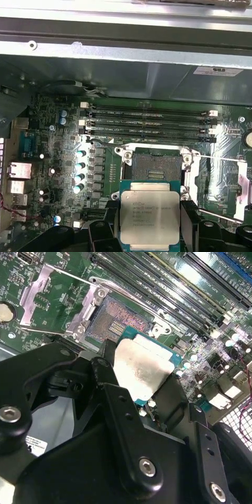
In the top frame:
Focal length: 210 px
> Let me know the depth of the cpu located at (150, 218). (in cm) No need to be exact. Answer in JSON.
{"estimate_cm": 14}
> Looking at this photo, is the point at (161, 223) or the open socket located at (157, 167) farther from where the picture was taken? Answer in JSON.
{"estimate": "open socket located at (157, 167)"}
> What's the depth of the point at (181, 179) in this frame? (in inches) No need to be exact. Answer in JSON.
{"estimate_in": 10}
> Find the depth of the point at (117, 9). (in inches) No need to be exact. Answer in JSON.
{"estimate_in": 11}
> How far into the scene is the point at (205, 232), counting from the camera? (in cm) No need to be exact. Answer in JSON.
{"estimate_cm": 10}
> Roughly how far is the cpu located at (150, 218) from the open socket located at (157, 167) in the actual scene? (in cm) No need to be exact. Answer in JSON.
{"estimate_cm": 11}
